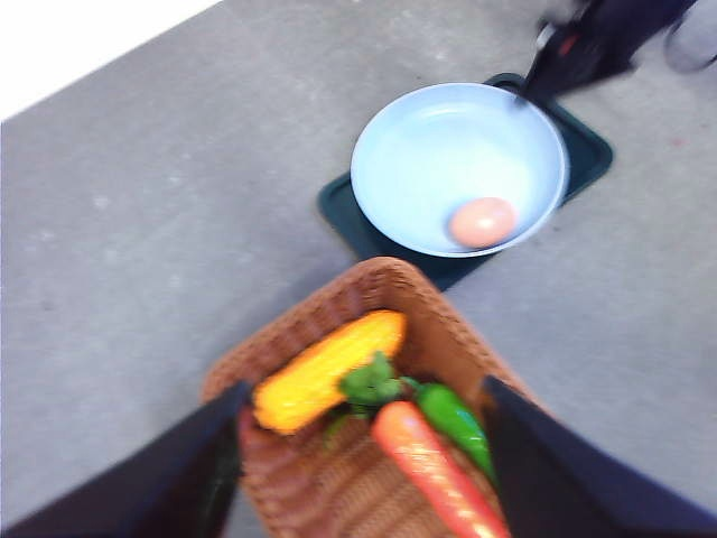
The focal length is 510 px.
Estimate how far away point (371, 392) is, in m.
0.397
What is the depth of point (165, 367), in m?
0.467
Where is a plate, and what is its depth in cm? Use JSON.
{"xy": [437, 145], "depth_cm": 54.5}
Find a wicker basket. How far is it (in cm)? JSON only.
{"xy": [335, 303], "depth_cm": 41.8}
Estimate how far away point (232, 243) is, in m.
0.521
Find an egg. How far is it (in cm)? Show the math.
Location: (482, 223)
Edges: (454, 239), (513, 205)
Size in pixels = √((513 − 454)² + (239 − 205)²) = 68 px
Physical size ≈ 6.5 cm
Distance from the camera = focal length × physical size ÷ size in pixels = 510 × 6.5 ÷ 68 = 48.8 cm
